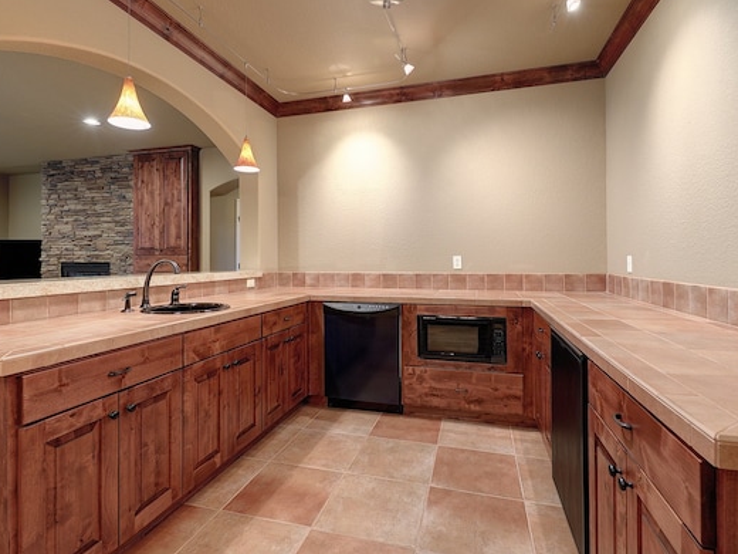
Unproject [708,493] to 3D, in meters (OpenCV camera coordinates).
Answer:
(0.59, 0.38, 0.68)

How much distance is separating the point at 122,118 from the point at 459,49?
234 centimetres

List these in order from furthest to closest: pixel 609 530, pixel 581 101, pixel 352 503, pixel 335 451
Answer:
pixel 581 101
pixel 335 451
pixel 352 503
pixel 609 530

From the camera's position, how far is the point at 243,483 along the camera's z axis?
214 cm

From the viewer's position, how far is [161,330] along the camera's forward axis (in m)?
1.71

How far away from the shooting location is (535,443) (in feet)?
8.62

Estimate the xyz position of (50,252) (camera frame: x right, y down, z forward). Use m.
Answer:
(-5.38, -0.42, 6.59)

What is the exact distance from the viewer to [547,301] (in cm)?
263

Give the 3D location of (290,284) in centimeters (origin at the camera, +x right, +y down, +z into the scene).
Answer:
(-80, 8, 396)

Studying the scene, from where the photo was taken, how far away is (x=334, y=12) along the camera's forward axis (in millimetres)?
2527

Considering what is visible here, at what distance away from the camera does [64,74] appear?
11.5 ft

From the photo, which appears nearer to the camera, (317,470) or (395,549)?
(395,549)

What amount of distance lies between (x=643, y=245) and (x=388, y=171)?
2101 mm

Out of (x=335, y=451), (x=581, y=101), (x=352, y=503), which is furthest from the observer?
(x=581, y=101)

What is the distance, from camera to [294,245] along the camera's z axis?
13.0 feet

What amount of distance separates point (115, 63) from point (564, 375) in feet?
9.55

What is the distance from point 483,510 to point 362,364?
56.4 inches

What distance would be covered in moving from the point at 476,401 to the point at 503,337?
52 cm

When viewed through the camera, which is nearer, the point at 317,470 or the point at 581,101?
the point at 317,470

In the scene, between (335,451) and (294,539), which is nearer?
(294,539)

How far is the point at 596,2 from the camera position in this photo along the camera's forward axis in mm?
2458

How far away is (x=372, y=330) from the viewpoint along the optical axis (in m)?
3.08

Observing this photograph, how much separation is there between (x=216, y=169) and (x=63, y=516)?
17.0 ft
